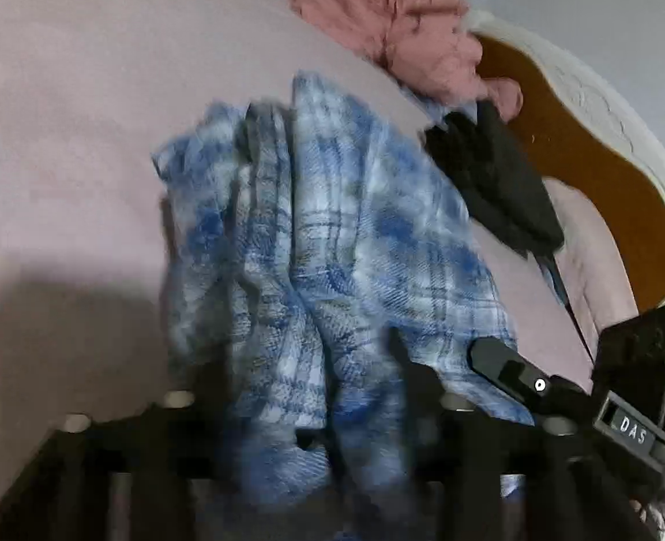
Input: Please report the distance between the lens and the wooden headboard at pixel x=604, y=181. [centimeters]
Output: It's 81 cm away.
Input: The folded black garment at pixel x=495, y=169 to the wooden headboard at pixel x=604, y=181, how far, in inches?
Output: Best guess: 27 in.
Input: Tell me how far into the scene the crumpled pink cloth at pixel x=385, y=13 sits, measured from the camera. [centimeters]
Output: Depth: 79 cm.
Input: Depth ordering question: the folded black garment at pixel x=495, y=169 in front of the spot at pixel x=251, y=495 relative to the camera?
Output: no
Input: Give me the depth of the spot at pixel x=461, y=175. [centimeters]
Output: Close to 49 cm.
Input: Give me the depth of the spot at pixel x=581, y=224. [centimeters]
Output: Maybe 59 cm.
